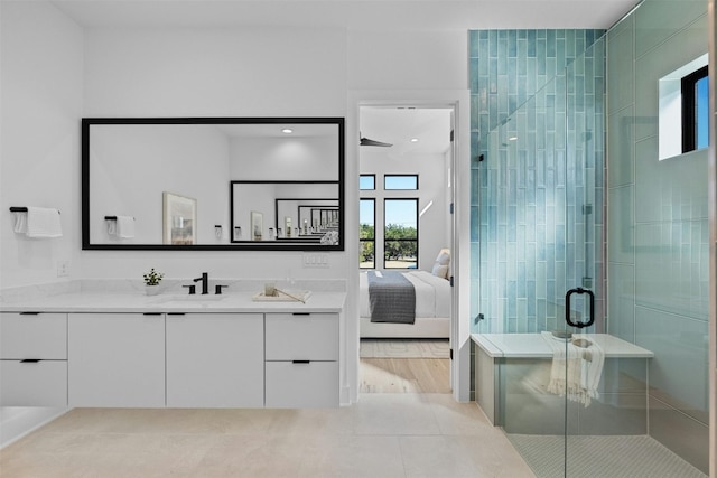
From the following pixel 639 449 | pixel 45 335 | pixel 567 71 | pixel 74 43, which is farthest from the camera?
pixel 74 43

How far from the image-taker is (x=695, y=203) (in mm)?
1303

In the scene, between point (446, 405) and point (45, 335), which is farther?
point (446, 405)

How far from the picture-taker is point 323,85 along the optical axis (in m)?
3.06

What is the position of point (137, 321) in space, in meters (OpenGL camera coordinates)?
(-1.19, -0.45, -2.37)

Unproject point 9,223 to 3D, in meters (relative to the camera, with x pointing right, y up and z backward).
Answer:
(-1.96, 0.09, -2.46)

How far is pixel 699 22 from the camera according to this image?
50.6 inches

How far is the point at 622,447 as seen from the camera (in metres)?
1.58

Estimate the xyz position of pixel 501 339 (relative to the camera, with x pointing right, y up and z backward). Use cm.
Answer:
(90, -64, -276)

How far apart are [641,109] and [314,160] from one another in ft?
6.66

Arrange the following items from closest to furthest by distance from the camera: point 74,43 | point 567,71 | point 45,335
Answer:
point 567,71, point 45,335, point 74,43

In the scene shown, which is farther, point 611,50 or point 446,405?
point 446,405

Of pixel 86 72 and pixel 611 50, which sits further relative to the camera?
pixel 86 72

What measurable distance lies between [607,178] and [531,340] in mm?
1058

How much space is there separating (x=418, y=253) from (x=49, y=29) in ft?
20.0

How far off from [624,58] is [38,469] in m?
3.24

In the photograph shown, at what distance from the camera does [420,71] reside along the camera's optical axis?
310 cm

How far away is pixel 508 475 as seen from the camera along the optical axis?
2.20 meters

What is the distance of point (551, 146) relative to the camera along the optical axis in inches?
83.1

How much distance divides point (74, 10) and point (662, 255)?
3.50 m

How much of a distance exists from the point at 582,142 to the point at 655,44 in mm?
458

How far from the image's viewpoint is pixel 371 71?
10.1ft

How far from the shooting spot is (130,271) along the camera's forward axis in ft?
10.1
